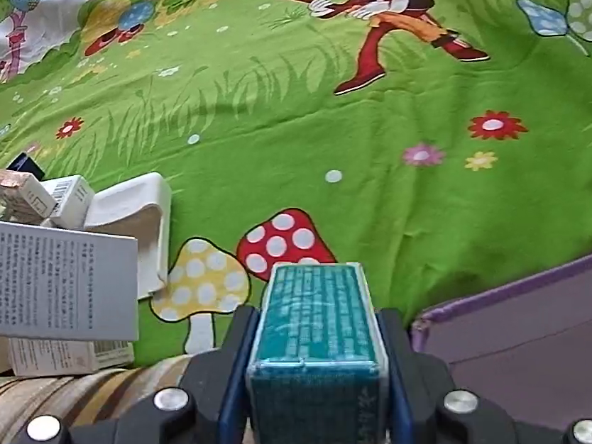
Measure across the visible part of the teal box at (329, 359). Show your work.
True size ≈ 3.0 cm
Endpoints: (248, 362), (388, 358)
Size in the image = sqrt((388 - 248)^2 + (362 - 358)^2) = 140 px
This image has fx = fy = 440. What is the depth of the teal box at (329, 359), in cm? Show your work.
Distance from the camera = focal length * true size / size in the image = 440 * 3.0 / 140 = 9.4 cm
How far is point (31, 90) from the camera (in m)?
0.503
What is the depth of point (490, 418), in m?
0.071
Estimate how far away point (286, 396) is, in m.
0.086
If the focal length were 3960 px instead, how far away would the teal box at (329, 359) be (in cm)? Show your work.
Distance from the camera = focal length * true size / size in the image = 3960 * 3.0 / 140 = 84.9 cm
